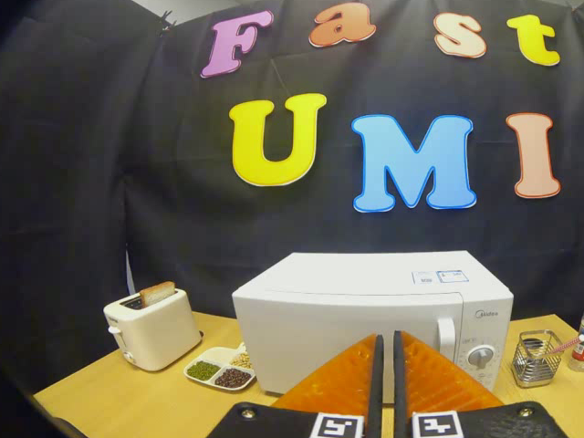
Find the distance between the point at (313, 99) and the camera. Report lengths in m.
Around 0.818 meters
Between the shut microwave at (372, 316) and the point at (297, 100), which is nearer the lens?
The shut microwave at (372, 316)
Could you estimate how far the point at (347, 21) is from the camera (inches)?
Around 31.1 inches
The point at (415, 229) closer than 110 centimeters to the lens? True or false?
True
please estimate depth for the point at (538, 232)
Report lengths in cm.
Around 60.5 centimeters
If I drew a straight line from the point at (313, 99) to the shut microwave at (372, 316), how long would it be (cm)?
Around 72.3 centimeters
